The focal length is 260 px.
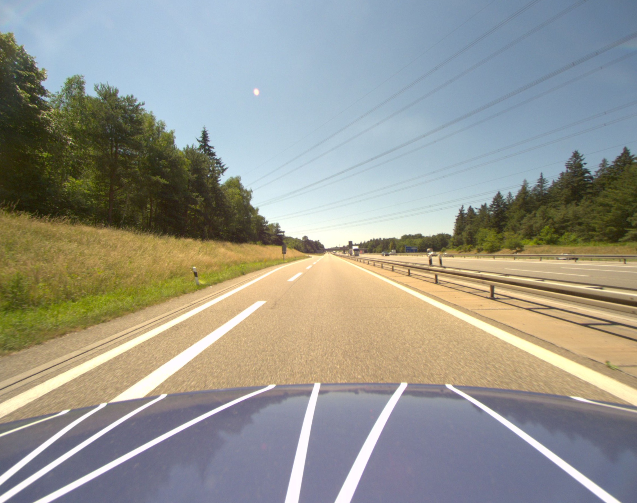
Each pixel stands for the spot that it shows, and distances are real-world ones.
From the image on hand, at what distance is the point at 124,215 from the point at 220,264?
14.4 m

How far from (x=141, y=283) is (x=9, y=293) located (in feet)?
13.4

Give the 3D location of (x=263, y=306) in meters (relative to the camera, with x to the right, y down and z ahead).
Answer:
(-1.80, 1.78, 8.26)

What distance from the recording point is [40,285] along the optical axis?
696 cm

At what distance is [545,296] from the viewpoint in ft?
17.7

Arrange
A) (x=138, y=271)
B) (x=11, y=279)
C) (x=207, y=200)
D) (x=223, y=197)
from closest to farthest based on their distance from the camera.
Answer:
(x=11, y=279)
(x=138, y=271)
(x=207, y=200)
(x=223, y=197)

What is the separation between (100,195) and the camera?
24.5 m

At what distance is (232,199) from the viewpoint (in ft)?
169

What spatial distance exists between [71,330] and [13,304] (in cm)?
210

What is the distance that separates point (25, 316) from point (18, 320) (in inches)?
25.1

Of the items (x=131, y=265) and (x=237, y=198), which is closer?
(x=131, y=265)

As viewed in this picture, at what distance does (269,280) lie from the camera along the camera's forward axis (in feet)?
52.0

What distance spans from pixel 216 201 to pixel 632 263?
44.8 m

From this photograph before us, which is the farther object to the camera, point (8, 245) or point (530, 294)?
point (8, 245)

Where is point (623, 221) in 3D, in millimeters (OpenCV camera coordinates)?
(75838, -7502, 64072)

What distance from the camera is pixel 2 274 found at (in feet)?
22.0

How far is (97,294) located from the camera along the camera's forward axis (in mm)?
8308

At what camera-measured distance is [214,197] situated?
132ft

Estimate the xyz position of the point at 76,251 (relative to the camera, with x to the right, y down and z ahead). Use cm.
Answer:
(-1019, 0, 1070)

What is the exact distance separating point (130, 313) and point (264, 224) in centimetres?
6845

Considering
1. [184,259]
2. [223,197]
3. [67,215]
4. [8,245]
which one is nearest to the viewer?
[8,245]

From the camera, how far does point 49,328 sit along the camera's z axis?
17.4ft
